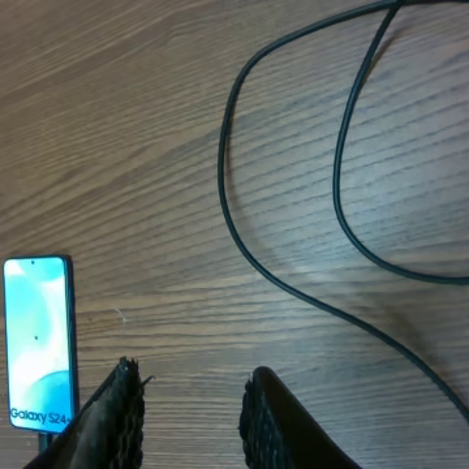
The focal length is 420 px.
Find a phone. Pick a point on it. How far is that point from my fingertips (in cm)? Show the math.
Where the fingertips would meet: pixel (203, 387), depth ≈ 9.5 cm
Phone: pixel (42, 365), depth ≈ 37.6 cm
Ahead = object depth − fingertip depth = 37.6 − 9.5 = 28.1 cm
Right of the fingertips ≈ -14.5 cm
Down from the fingertips ≈ 8.4 cm
Total distance = √(ahead² + right² + down²) = √(28.1² + (-14.5)² + 8.4²) = 32.7 cm
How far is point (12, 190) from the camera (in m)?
0.404
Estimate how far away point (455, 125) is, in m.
0.274
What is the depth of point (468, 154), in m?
0.271
